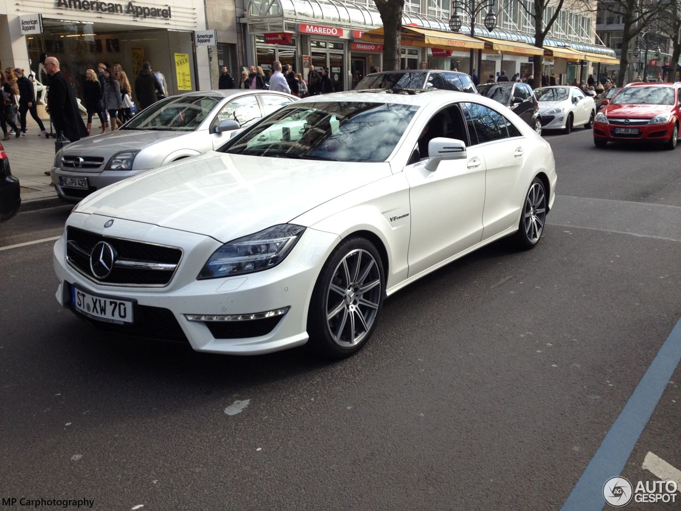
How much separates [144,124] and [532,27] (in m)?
49.7

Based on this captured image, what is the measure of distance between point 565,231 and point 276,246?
472 centimetres

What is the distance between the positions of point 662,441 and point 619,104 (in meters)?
14.7

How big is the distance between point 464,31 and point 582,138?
23.5m

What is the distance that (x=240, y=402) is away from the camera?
3.42 m

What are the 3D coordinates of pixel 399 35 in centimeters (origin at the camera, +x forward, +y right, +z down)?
(1753, 159, -590)

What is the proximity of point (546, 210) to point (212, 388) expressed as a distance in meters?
4.26

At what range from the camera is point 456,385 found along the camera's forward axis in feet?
11.8

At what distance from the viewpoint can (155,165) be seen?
793cm

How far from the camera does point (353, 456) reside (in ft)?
9.63

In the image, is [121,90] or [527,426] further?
[121,90]

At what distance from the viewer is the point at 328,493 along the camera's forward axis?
2.68 metres

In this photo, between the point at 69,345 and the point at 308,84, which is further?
the point at 308,84

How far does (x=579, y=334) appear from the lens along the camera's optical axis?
431 centimetres

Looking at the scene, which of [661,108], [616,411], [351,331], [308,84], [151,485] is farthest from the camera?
[308,84]

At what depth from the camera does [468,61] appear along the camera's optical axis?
4272 centimetres

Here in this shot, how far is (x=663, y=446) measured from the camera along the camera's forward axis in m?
3.01

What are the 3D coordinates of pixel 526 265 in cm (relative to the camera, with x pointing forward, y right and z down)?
(588, 168, 9)

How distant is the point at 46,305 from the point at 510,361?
333cm

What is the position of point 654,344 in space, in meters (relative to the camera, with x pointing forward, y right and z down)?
(4.14, 2.00, 0.57)

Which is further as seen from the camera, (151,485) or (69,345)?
(69,345)

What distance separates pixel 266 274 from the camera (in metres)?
3.35

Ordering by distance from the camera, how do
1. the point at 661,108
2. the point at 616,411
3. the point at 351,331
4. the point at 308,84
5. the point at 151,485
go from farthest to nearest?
the point at 308,84 → the point at 661,108 → the point at 351,331 → the point at 616,411 → the point at 151,485
